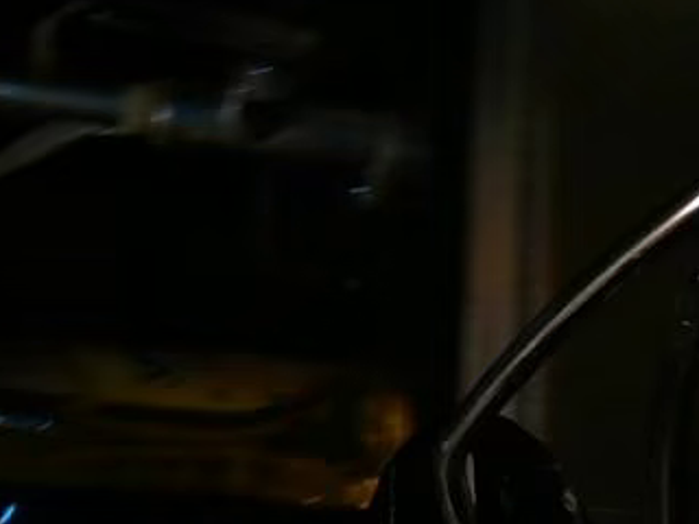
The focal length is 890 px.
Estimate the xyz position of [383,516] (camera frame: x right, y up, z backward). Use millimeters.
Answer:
(3, -24, -83)

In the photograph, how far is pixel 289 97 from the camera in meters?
0.371

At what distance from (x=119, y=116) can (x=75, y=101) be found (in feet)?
0.059

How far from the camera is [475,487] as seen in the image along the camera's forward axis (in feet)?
0.282

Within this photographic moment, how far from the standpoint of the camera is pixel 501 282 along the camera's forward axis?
312 mm

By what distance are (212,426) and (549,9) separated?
194 mm

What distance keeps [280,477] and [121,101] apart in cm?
16.2

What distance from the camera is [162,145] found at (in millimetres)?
371

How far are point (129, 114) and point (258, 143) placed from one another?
5.2cm

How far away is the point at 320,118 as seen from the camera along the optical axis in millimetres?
374

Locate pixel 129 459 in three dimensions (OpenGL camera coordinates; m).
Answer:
(-0.077, -0.069, -0.312)

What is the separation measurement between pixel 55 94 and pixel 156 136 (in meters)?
0.042

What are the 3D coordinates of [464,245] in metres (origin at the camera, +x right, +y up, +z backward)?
(0.041, 0.006, -0.321)

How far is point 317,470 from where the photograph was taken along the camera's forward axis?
0.334 meters

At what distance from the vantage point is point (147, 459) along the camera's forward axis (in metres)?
0.314

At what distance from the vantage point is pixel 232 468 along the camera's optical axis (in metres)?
0.323

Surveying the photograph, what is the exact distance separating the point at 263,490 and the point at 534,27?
19.6cm

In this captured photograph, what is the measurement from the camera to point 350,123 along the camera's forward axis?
379 millimetres
